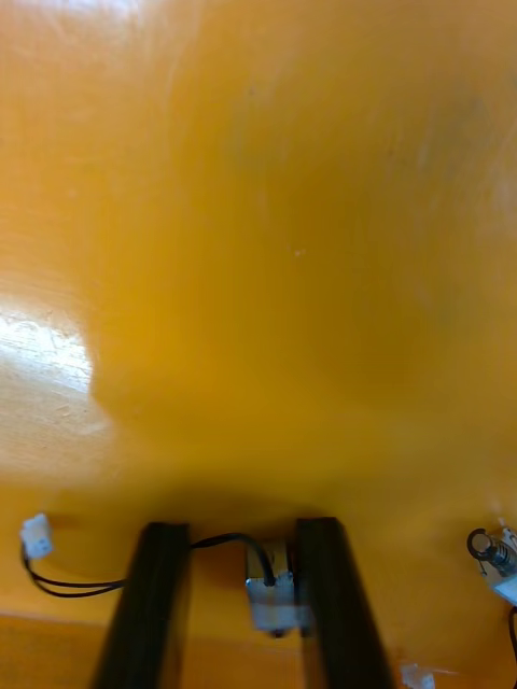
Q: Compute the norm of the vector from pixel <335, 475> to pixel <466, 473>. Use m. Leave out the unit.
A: 0.029
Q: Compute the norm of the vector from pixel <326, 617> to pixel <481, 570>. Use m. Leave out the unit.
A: 0.048
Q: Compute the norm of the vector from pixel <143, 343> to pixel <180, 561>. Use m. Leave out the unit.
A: 0.047
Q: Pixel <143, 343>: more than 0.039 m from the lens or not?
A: yes
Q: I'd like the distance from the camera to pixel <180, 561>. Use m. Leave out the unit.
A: 0.087
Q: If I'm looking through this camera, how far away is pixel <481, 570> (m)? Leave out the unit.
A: 0.098
